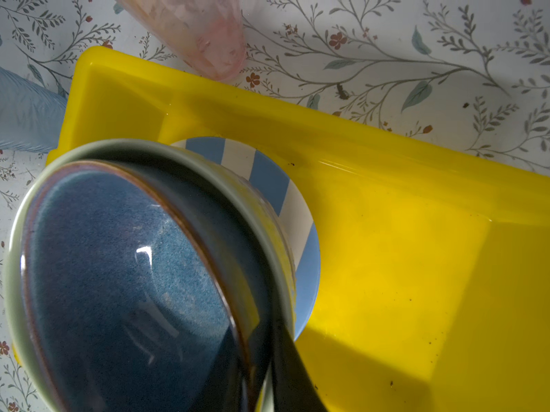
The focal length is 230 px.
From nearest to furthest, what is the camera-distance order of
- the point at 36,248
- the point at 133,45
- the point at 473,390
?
the point at 36,248, the point at 473,390, the point at 133,45

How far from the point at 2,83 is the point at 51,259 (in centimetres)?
19.7

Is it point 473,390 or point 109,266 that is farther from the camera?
point 473,390

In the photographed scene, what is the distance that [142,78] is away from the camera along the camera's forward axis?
15.4 centimetres

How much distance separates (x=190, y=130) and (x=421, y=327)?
29.5 centimetres

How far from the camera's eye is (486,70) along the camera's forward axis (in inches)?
8.60

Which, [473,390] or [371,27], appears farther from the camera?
[371,27]

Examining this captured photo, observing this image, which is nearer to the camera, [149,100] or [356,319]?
[149,100]

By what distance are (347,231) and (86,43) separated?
365 mm

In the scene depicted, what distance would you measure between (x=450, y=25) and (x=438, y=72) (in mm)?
40

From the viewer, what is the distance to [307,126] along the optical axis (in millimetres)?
142

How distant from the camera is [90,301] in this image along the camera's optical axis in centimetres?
12.4

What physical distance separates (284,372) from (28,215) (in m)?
0.125

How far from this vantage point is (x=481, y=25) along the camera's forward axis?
21.7cm

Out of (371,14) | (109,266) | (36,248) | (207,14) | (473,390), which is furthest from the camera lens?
(371,14)

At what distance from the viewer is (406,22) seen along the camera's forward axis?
0.730 ft

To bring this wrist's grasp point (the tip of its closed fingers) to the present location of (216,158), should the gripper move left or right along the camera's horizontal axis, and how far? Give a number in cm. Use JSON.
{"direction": "left", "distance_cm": 4.5}

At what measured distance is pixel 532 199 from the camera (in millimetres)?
136

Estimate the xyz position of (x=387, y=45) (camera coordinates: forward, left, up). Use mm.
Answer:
(225, -106, 143)

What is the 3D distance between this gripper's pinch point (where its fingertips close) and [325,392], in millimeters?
204

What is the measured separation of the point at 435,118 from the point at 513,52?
0.253 ft

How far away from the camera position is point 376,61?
0.227 meters

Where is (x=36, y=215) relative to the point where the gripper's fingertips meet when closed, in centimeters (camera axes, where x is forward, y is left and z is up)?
(0.3, 10.1, 4.4)

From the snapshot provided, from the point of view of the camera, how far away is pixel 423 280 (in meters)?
0.229

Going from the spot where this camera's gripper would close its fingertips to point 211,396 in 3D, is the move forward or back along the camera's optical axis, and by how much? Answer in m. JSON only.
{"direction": "back", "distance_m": 0.035}

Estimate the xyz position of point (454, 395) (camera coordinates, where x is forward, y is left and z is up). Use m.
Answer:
(0.206, -0.147, -0.146)

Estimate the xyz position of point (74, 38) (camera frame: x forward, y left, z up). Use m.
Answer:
(0.260, 0.246, 0.193)
